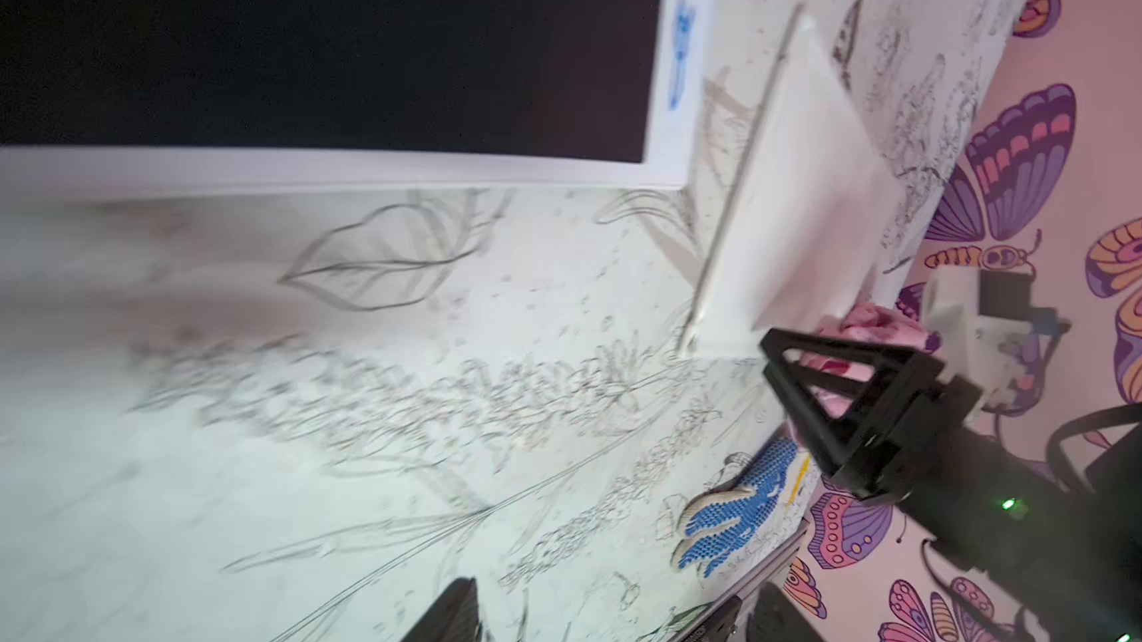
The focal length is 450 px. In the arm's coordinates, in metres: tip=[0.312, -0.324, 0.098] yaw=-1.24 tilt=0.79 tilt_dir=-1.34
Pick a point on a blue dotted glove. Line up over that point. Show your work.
Blue dotted glove: at (721, 520)
Spot straight below the gripper: (434, 419)
Offset right in the image ≈ 0.184 m
Offset up in the image ≈ -0.191 m
Image right, in the arm's axes = (cos(yaw), sin(yaw)) = (cos(-1.24), sin(-1.24)) = (0.325, -0.946)
Image up, in the arm's axes = (-sin(yaw), cos(yaw)) = (0.946, 0.325)
Move = offset right × image right + offset up × image up = 0.184 × (0.325, -0.946) + (-0.191) × (0.946, 0.325) = (-0.121, -0.236) m
Goal = tip + move = (0.312, -0.324) + (-0.121, -0.236) = (0.191, -0.560) m
Distance to move = √((-0.121)² + (-0.236)²) = 0.265 m
Lined up before moving (within 0.02 m)? 0.265 ≥ 0.02, so no
